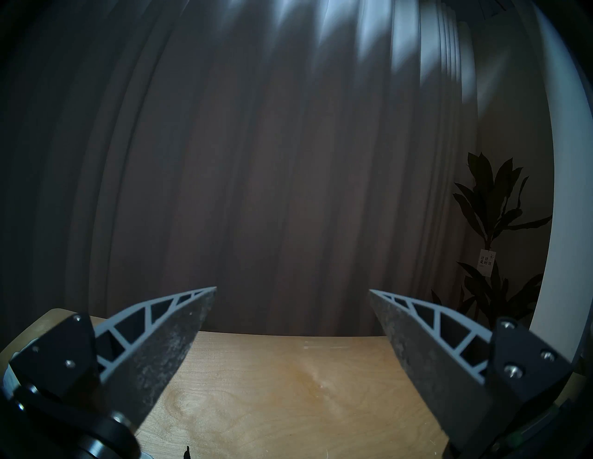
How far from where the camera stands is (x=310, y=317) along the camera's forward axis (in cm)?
108.1

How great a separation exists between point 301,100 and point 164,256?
35.67 inches

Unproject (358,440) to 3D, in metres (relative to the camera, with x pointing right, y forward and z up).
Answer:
(0.080, 0.230, -0.260)

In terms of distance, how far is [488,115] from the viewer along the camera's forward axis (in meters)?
1.300

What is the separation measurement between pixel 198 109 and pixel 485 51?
2125 millimetres

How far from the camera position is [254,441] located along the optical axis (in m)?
0.210

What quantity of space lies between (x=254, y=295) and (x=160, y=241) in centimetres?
45.4

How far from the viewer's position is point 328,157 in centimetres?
103.0

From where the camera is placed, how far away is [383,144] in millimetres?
1101

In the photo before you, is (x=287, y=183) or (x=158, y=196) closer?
(x=158, y=196)

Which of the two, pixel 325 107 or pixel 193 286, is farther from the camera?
pixel 325 107

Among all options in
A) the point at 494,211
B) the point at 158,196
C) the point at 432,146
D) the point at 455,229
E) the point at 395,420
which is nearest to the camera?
the point at 395,420

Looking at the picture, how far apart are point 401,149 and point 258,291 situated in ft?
3.311

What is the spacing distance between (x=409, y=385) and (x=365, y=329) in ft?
2.742

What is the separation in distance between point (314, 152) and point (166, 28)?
0.843 metres

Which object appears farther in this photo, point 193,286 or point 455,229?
point 455,229

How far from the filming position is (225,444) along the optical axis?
0.645 feet

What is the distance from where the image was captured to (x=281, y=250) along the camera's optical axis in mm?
1021

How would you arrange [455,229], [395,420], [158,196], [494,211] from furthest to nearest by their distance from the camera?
[455,229], [494,211], [158,196], [395,420]

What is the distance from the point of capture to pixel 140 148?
2.580 feet

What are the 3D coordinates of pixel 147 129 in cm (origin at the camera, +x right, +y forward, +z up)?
(-55.7, 79.0, 37.6)

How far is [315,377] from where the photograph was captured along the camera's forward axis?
0.352m

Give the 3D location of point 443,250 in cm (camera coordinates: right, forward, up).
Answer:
(89.9, 127.3, -13.7)
